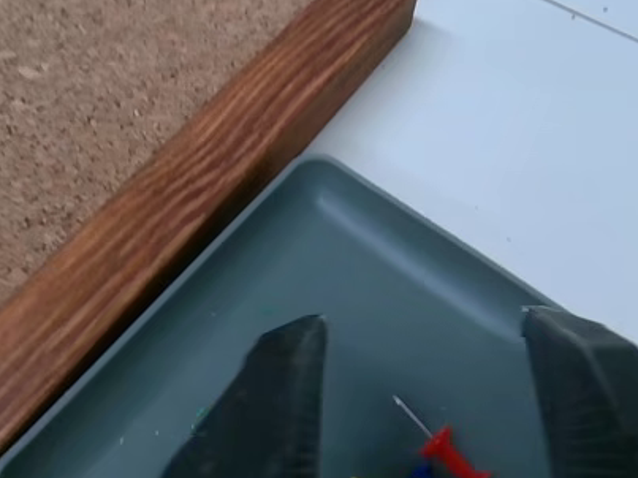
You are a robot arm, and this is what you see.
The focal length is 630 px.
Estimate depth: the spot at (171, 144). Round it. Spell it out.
fourteen centimetres

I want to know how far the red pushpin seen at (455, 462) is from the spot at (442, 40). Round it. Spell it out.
twelve centimetres

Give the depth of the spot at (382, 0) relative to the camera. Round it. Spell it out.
sixteen centimetres

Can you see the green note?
no

